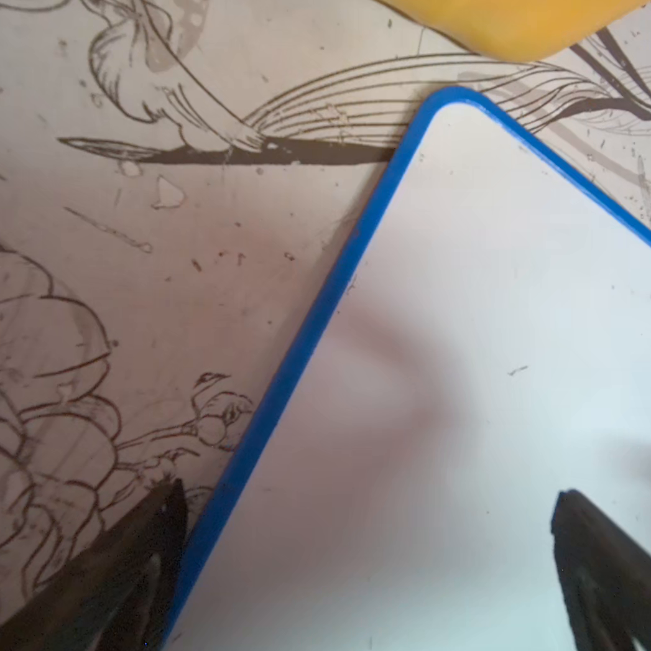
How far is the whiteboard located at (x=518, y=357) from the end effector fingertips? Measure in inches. 3
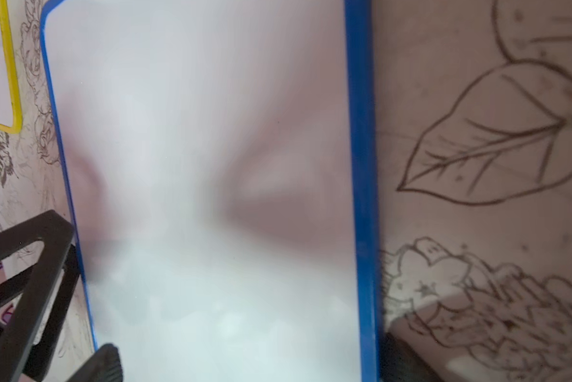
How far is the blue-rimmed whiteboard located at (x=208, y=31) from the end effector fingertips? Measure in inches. 4
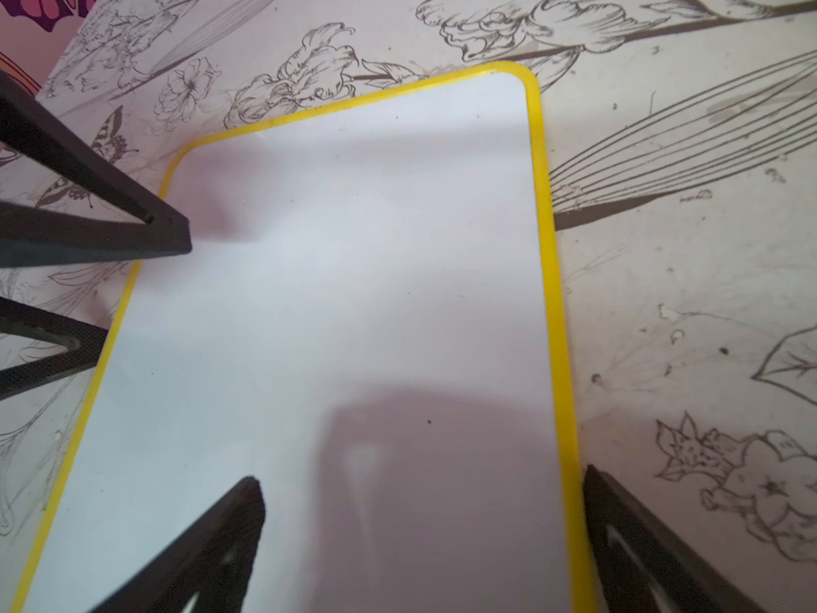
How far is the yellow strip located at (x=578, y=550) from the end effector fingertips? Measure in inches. 2
